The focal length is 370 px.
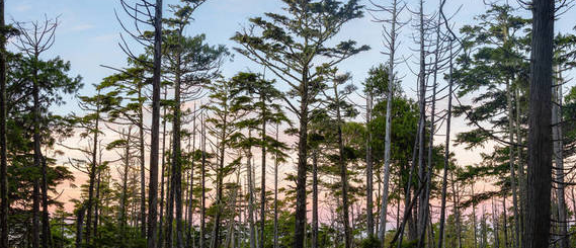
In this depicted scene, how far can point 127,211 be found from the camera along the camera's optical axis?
34756 millimetres

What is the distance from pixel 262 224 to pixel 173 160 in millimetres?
5523

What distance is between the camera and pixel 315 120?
1577 centimetres

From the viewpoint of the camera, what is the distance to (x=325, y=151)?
757 inches

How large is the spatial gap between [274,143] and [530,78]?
1379 cm

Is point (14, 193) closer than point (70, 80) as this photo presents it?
No

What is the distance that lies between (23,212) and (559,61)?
24.1 m

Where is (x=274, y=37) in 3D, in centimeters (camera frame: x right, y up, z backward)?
(-52, 344, -1487)

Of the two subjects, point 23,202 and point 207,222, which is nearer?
point 23,202

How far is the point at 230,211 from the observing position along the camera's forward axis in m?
24.0

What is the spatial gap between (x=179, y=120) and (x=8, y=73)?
644cm

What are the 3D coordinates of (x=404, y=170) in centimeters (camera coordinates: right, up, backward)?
(489, -195, -1565)

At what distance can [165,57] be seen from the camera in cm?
1763

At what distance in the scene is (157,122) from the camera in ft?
23.7

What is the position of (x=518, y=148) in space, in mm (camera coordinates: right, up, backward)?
(11022, -1155, -17653)

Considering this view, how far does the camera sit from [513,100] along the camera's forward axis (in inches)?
743

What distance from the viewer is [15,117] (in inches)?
569

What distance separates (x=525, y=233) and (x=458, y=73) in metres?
12.4

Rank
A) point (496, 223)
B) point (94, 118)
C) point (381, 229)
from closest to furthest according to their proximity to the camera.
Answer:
point (381, 229) → point (94, 118) → point (496, 223)

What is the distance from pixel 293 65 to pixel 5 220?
35.3ft

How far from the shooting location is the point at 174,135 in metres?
17.3

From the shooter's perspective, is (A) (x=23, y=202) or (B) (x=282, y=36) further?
(A) (x=23, y=202)

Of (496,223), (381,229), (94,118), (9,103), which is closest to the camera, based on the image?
(381,229)
